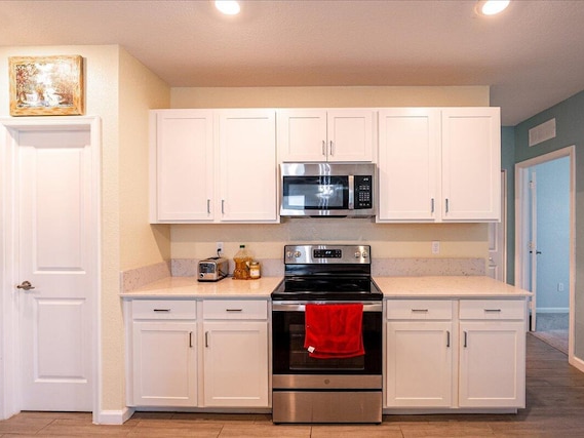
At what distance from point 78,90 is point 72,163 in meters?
0.50

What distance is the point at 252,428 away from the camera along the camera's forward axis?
2.41 meters

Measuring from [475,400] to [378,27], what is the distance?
2.52 meters

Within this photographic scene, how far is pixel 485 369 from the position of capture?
2461mm

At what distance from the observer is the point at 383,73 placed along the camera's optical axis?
2872 millimetres

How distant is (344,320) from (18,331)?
7.45 feet

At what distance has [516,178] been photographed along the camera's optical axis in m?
4.40

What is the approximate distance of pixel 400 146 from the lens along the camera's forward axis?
2809 millimetres

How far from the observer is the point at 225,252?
320 centimetres

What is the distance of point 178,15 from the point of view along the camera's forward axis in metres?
2.09

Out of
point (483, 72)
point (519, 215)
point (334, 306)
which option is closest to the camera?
point (334, 306)

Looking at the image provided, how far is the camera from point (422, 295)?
2438 mm

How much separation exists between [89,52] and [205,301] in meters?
1.87

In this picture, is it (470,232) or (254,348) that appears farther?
(470,232)

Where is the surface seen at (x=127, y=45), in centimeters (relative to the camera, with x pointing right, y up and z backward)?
(-112, 118, -246)

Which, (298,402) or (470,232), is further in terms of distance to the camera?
(470,232)

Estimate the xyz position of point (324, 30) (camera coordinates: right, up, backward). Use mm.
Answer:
(203, 1167, -2234)

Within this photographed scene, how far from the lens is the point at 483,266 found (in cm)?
316

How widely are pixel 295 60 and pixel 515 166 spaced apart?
10.8ft

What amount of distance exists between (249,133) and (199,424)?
213 centimetres

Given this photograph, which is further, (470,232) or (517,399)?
(470,232)

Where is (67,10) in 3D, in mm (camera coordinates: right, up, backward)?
(-1280, 1186, -2048)

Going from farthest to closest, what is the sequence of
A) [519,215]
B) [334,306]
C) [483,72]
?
[519,215] → [483,72] → [334,306]
